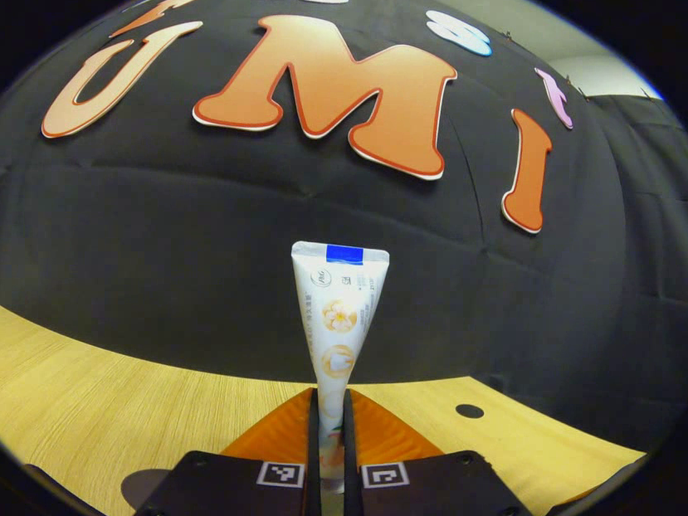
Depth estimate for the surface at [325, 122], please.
32 cm
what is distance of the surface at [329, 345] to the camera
9 cm
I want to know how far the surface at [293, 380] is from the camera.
38 cm
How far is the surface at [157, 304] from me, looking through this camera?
29 cm
